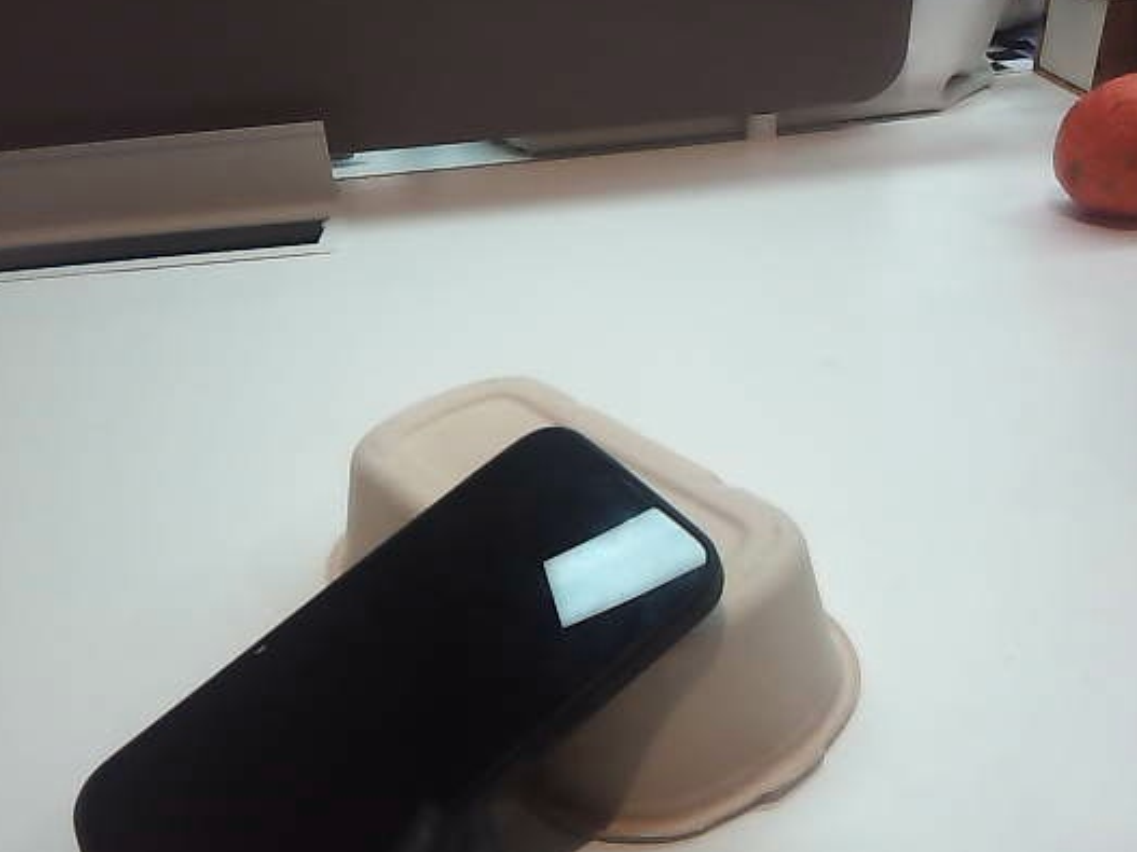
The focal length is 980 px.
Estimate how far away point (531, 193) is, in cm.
70.4
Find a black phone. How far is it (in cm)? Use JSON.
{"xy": [238, 827], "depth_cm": 22.4}
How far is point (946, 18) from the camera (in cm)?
79.4
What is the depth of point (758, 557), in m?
0.260
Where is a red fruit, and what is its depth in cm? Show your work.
Position in the image: (1133, 145)
Endpoints: (1134, 74), (1134, 214)
Apparent span = 214 − 74 = 140 px
Real span ≈ 7.7 cm
Depth = focal length × real span / apparent span = 980 × 7.7 / 140 = 53.9 cm
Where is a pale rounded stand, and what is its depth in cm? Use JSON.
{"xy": [736, 712], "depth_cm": 25.2}
